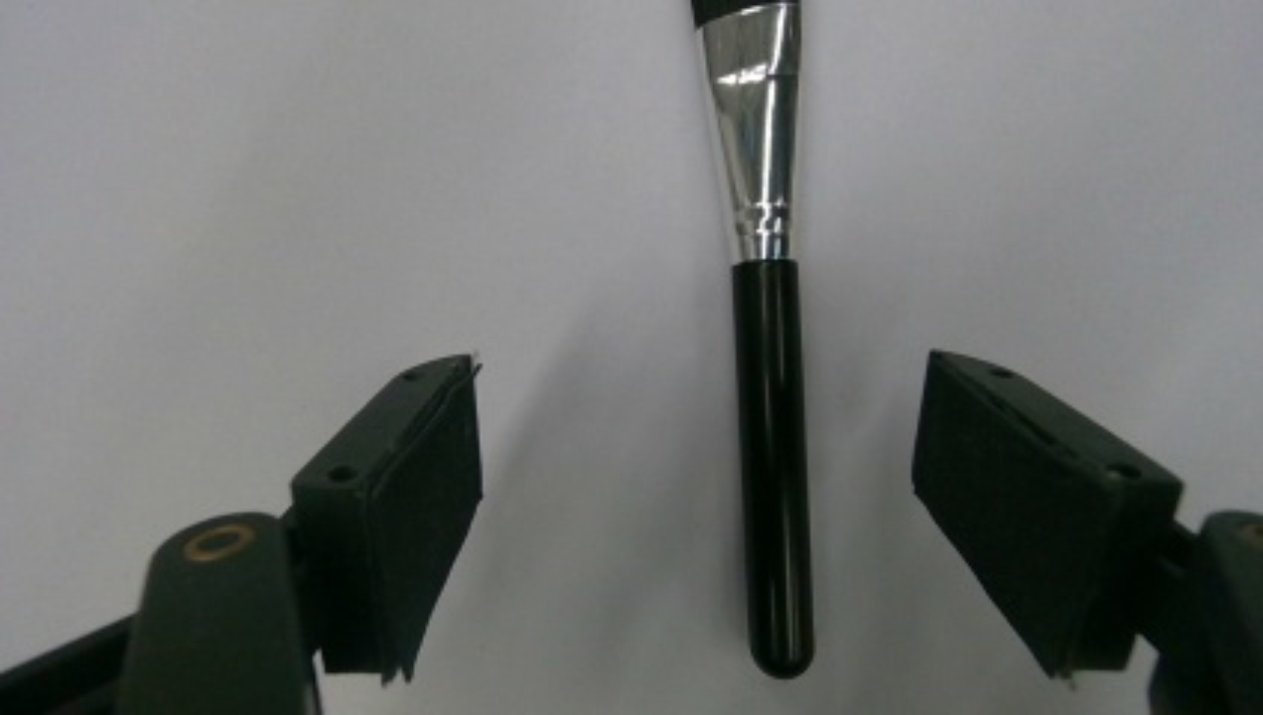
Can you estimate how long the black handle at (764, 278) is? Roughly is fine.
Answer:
7 centimetres
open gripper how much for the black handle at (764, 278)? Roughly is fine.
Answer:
1 centimetre
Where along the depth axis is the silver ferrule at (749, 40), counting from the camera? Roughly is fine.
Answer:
12 centimetres
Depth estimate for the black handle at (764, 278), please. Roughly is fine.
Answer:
11 centimetres
